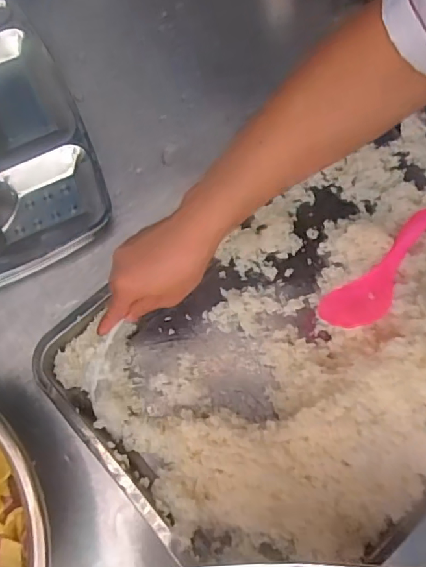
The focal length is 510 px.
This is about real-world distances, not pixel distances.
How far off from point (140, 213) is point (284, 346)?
238 mm

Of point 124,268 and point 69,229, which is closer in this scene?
point 124,268

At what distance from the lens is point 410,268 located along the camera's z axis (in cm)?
59.3

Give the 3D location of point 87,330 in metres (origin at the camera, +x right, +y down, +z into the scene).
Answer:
(-0.143, 0.054, 0.571)

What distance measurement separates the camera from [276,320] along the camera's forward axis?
608 millimetres

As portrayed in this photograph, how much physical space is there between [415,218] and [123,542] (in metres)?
0.49

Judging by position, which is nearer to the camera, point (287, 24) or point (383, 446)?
point (383, 446)

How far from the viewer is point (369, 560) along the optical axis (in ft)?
1.66

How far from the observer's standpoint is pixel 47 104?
629 millimetres

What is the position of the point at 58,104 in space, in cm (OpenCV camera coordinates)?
(-19.7, -22.7, 63.6)

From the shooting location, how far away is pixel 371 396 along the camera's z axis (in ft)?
1.72

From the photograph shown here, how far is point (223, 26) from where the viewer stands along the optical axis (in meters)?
0.73

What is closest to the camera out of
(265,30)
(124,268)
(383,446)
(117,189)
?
(124,268)

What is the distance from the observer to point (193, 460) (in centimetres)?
53.2

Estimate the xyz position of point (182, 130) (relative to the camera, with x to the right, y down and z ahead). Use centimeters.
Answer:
(-4.1, -19.8, 66.3)

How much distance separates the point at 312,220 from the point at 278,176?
25.8 cm

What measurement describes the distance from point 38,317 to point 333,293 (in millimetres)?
349

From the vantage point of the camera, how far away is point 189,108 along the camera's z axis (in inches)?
26.47

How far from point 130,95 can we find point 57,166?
0.15m

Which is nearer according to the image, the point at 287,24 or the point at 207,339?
the point at 207,339

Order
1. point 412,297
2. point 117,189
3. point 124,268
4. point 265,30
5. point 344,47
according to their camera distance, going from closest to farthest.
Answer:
1. point 344,47
2. point 124,268
3. point 412,297
4. point 117,189
5. point 265,30

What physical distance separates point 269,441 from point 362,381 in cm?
11.2

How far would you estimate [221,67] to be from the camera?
699 mm
